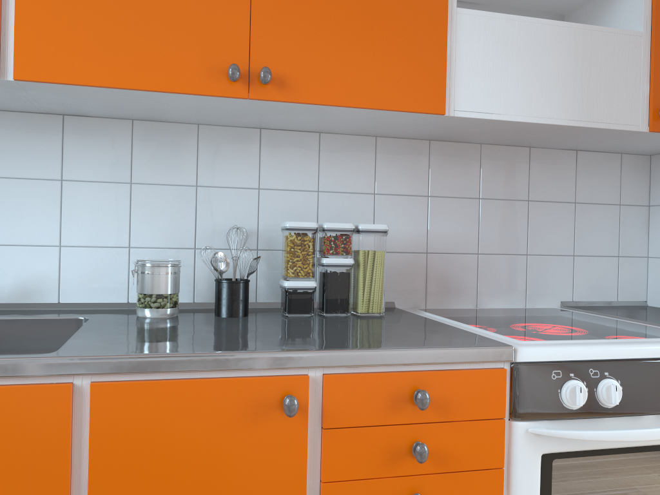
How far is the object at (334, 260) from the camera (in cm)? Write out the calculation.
Endpoints: (283, 269), (384, 269)
Real size: about 28.7 cm
Size in the image = 384 - 283 = 101 px
Focal length: about 570 px
Depth = focal length * real size / size in the image = 570 * 28.7 / 101 = 162.0 cm
